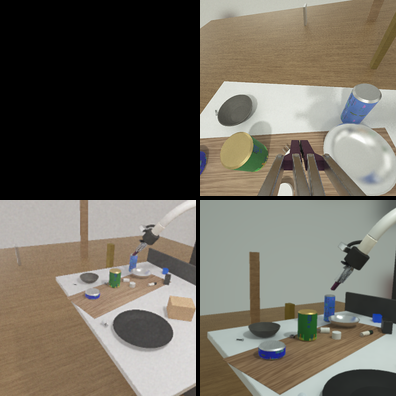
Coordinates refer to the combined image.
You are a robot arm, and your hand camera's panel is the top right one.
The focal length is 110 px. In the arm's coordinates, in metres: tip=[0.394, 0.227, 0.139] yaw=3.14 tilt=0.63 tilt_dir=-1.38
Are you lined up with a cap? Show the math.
Cap: at (285, 190)
Spot straight below the gripper: (305, 160)
Offset right in the image ≈ -0.048 m
Offset up in the image ≈ -0.059 m
Image right, in the arm's axes = (cos(yaw), sin(yaw)) = (cos(3.14), sin(3.14)) = (-1.000, 0.002)
Image up, in the arm's axes = (-sin(yaw), cos(yaw)) = (-0.002, -1.000)
Move = offset right × image right + offset up × image up = -0.048 × (-1.000, 0.002) + (-0.059) × (-0.002, -1.000) = (0.048, 0.059) m
Target = tip + move = (0.394, 0.227) + (0.048, 0.059) = (0.442, 0.286) m
Distance to move = √(0.048² + 0.059²) = 0.076 m
Lined up (within 0.02 m)? 0.076 ≥ 0.02, so no
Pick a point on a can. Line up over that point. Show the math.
Can: at (243, 153)
Spot straight below the gripper: (305, 160)
Offset right in the image ≈ -0.120 m
Offset up in the image ≈ 0.003 m
Image right, in the arm's axes = (cos(yaw), sin(yaw)) = (cos(3.14), sin(3.14)) = (-1.000, 0.002)
Image up, in the arm's axes = (-sin(yaw), cos(yaw)) = (-0.002, -1.000)
Move = offset right × image right + offset up × image up = -0.120 × (-1.000, 0.002) + 0.003 × (-0.002, -1.000) = (0.120, -0.003) m
Target = tip + move = (0.394, 0.227) + (0.120, -0.003) = (0.514, 0.224) m
Distance to move = √(0.120² + (-0.003)²) = 0.120 m
Lined up before the move (within 0.02 m)? 0.120 ≥ 0.02, so no
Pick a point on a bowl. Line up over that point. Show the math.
Bowl: at (363, 157)
Spot straight below the gripper: (305, 160)
Offset right in the image ≈ 0.141 m
Offset up in the image ≈ 0.005 m
Image right, in the arm's axes = (cos(yaw), sin(yaw)) = (cos(3.14), sin(3.14)) = (-1.000, 0.002)
Image up, in the arm's axes = (-sin(yaw), cos(yaw)) = (-0.002, -1.000)
Move = offset right × image right + offset up × image up = 0.141 × (-1.000, 0.002) + 0.005 × (-0.002, -1.000) = (-0.141, -0.005) m
Target = tip + move = (0.394, 0.227) + (-0.141, -0.005) = (0.253, 0.222) m
Distance to move = √((-0.141)² + (-0.005)²) = 0.141 m
Lined up before the move (within 0.02 m)? 0.141 ≥ 0.02, so no
